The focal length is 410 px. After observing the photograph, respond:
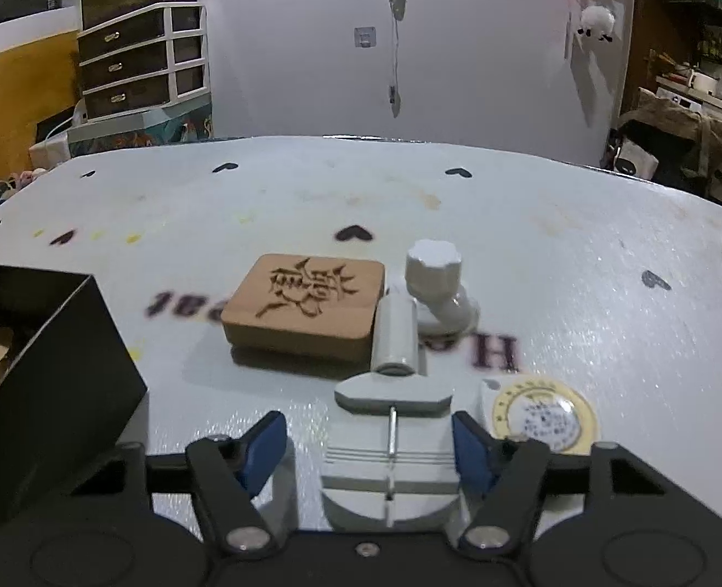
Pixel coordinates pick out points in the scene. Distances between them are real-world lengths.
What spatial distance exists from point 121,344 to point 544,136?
1071 mm

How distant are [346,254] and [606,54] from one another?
0.984 m

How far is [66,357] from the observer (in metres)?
0.124

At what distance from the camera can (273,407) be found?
17.3 cm

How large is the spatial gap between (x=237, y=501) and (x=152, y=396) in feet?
0.454

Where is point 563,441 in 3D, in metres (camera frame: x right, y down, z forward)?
(0.076, 0.055, 0.133)

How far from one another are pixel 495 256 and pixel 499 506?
0.756 ft

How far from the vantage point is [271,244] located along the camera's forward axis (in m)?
0.288

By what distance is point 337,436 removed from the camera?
0.126m

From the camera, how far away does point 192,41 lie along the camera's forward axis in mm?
907

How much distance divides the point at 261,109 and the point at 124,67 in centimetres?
42.5

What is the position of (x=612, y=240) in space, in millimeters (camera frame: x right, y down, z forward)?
(212, -48, 296)

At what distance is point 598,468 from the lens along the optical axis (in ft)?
0.228

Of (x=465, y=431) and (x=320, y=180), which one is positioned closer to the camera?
(x=465, y=431)

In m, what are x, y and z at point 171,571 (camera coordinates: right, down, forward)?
(-0.027, 0.038, 0.042)

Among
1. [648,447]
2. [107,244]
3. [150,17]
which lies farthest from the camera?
[150,17]

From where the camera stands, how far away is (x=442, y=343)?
0.672ft

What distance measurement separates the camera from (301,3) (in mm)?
873

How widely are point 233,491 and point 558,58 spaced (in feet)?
3.618

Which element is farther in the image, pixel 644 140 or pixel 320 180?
pixel 644 140

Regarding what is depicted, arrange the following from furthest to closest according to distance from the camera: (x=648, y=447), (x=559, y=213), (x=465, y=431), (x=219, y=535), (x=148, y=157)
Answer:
1. (x=148, y=157)
2. (x=559, y=213)
3. (x=648, y=447)
4. (x=465, y=431)
5. (x=219, y=535)

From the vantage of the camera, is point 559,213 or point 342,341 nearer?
point 342,341

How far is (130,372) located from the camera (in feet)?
0.541
